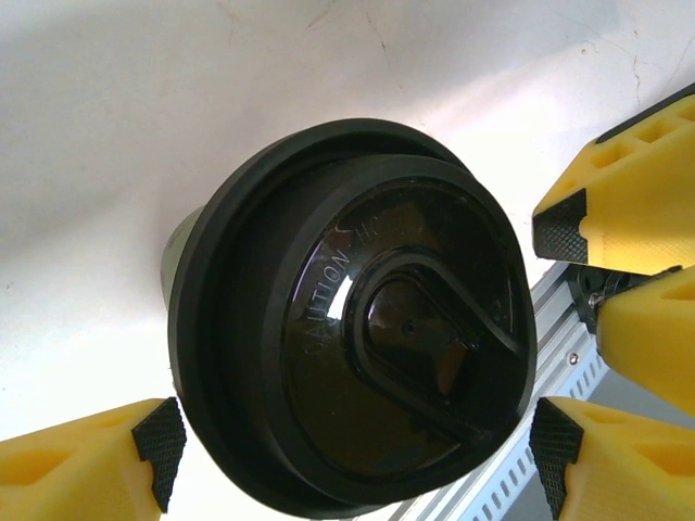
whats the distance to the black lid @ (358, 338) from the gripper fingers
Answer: approximately 21mm
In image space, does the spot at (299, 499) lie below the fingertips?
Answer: yes
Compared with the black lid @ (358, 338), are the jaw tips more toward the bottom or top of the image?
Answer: bottom
